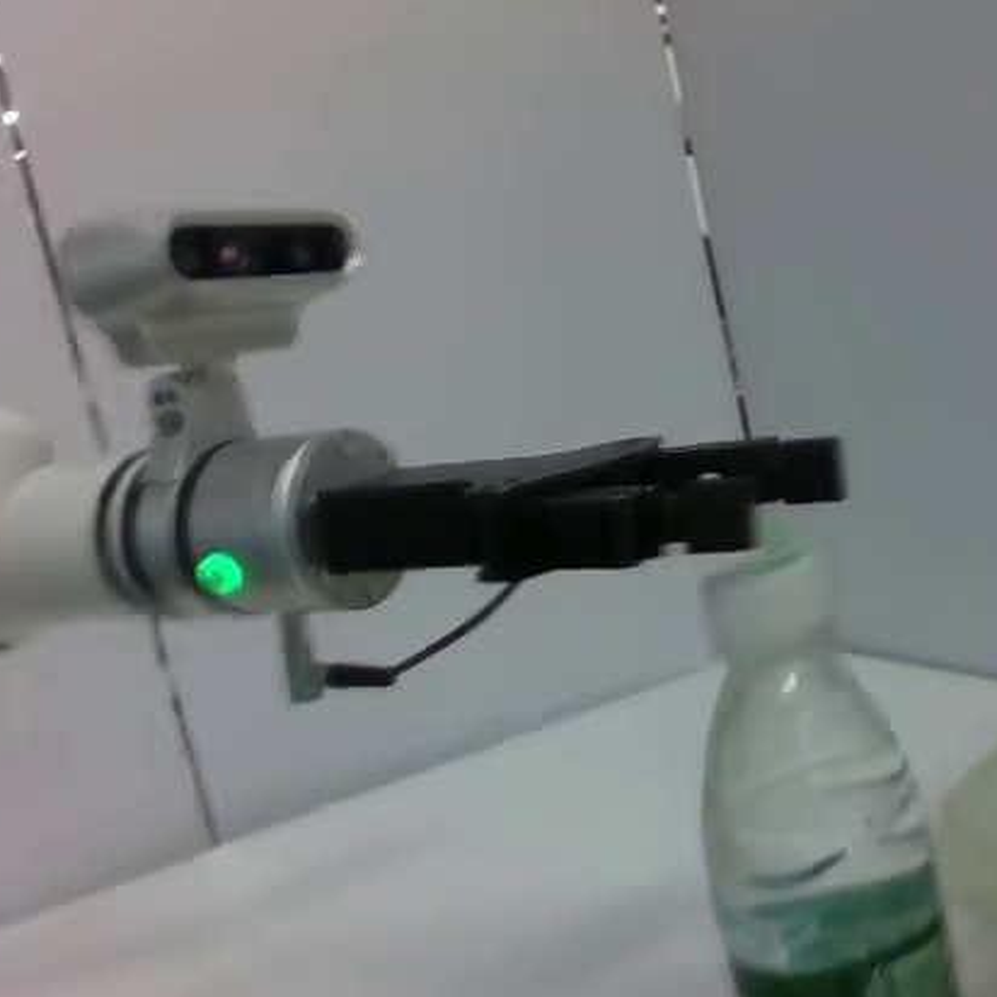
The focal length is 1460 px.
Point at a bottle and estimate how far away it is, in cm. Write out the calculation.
Location: (821, 874)
Edge pixels: (707, 857), (926, 816)
Span in the image = √((926 - 707)² + (857 - 816)²) = 223 px
Real span ≈ 5.7 cm
Distance from the camera = focal length · real span / span in the image = 1460 · 5.7 / 223 = 37.3 cm
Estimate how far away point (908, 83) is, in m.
0.763
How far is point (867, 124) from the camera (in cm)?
80.2
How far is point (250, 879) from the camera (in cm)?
80.1
